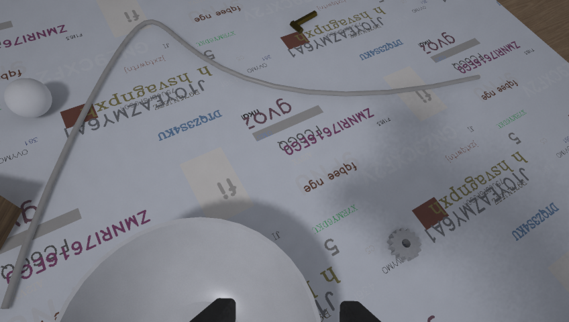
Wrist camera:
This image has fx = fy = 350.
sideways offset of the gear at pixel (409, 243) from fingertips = 0.110 m right
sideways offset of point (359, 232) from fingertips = 0.065 m right
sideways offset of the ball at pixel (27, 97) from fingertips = 0.239 m left
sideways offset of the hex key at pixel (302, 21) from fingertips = 0.016 m right
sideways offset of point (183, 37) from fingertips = 0.127 m left
